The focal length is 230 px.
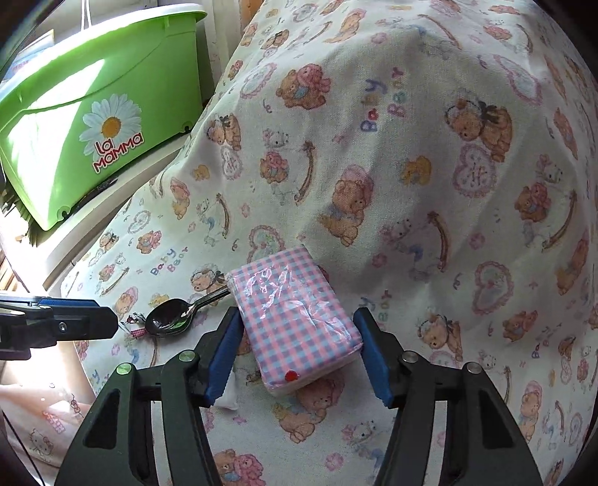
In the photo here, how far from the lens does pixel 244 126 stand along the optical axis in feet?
0.46

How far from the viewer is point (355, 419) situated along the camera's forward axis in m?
0.10

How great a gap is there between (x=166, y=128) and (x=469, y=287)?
1.572 feet

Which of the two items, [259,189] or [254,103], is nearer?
[254,103]

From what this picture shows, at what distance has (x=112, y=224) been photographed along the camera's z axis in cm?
21.5

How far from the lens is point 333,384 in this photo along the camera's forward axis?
0.369ft

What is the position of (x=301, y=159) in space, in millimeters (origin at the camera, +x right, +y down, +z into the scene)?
(1, -57, 135)

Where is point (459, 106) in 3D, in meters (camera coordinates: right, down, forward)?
(0.078, -0.071, 0.074)

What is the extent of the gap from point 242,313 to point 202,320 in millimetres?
49

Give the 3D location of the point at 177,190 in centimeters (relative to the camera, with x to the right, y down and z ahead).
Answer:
(-11.9, -6.0, 19.8)

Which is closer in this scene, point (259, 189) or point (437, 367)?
point (437, 367)

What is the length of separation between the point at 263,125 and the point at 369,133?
6.9 centimetres

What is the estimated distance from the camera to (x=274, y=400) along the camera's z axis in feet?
0.35

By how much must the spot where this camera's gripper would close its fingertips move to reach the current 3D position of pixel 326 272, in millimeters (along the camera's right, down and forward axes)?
(17, -23, 24)

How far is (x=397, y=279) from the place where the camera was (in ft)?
0.44

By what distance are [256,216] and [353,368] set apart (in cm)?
12.7

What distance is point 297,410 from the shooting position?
0.10 metres

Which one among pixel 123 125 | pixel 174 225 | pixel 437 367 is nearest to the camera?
pixel 437 367

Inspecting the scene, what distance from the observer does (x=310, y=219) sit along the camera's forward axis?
0.15m

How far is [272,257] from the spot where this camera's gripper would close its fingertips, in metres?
0.04

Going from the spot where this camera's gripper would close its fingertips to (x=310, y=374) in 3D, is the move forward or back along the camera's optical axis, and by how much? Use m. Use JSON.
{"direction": "back", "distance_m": 0.035}

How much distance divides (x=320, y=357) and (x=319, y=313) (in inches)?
0.90

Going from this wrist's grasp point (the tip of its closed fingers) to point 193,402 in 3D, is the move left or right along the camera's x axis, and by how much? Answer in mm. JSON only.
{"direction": "left", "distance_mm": 35}

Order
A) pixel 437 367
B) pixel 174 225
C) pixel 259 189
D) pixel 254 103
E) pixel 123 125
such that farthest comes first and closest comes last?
pixel 123 125 > pixel 174 225 > pixel 259 189 > pixel 254 103 > pixel 437 367

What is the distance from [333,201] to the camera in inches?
5.27

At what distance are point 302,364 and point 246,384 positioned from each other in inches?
1.78

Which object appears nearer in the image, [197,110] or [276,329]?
[276,329]
